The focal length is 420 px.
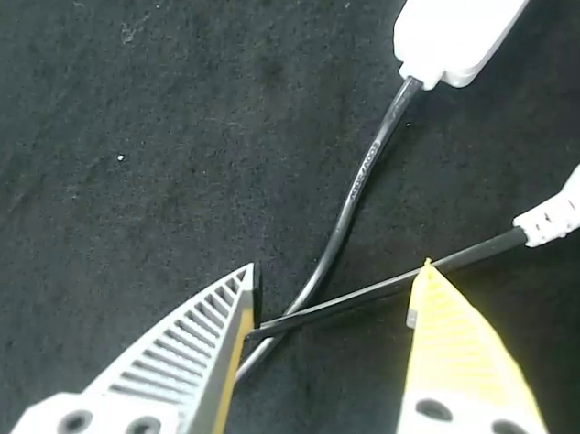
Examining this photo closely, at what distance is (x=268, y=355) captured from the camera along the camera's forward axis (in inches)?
5.57

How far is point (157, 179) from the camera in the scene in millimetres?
158

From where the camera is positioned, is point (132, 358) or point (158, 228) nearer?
point (132, 358)

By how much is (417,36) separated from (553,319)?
92 millimetres

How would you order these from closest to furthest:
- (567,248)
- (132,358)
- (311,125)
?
1. (132,358)
2. (567,248)
3. (311,125)

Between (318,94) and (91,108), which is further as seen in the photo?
(91,108)

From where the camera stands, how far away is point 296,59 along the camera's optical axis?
151 millimetres

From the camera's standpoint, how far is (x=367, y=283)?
137mm

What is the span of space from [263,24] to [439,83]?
0.068 meters

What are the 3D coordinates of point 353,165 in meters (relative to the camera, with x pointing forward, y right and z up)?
(0.142, 0.021, 0.018)

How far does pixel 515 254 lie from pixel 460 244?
0.015m

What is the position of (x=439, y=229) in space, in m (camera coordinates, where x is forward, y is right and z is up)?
(0.133, 0.047, -0.004)

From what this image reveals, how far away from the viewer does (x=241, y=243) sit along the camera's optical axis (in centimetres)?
14.8

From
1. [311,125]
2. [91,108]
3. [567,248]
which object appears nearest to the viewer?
[567,248]

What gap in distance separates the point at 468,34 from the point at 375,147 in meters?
0.041

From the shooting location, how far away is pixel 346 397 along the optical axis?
0.134 metres

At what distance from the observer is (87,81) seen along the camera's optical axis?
0.170 metres

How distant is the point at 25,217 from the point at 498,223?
0.178m

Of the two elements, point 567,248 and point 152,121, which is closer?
point 567,248

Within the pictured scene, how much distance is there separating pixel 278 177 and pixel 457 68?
6.5 cm

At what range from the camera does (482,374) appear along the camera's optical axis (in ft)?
0.274

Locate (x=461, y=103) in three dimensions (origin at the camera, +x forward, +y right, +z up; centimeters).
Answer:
(13.6, 5.5, 3.7)

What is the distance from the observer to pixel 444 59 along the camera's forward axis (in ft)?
0.407
